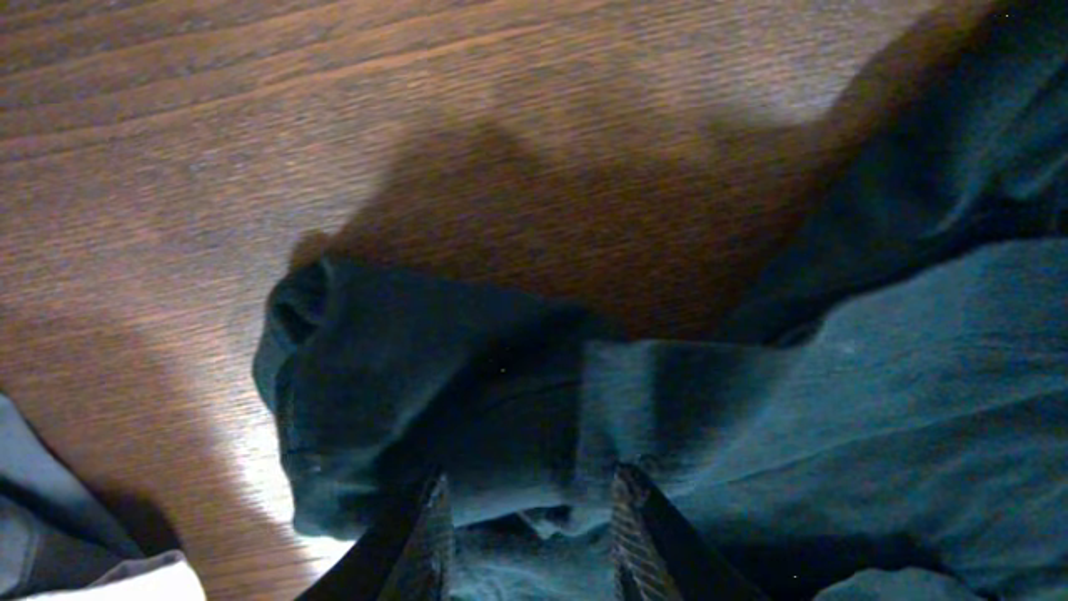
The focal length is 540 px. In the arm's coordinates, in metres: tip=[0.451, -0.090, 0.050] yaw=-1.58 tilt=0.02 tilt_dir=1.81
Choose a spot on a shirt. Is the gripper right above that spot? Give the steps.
Shirt: pixel (499, 401)
Where the gripper would land: (536, 369)
Gap right in the image ≈ -0.008 m
Gap up in the image ≈ -0.007 m
Image right, in the arm's axes = (cos(yaw), sin(yaw)) = (cos(-1.58), sin(-1.58)) = (-0.009, -1.000)
Image up, in the arm's axes = (-sin(yaw), cos(yaw)) = (1.000, -0.009)
Move = gap right * image right + gap up * image up = -0.008 * (-0.009, -1.000) + (-0.007) * (1.000, -0.009) = (-0.007, 0.008) m
New position = tip + move = (0.451, -0.090) + (-0.007, 0.008) = (0.444, -0.082) m
Length of the move = sqrt((-0.007)^2 + 0.008^2) = 0.011 m
Lined up (within 0.02 m)? 0.011 < 0.02, so yes
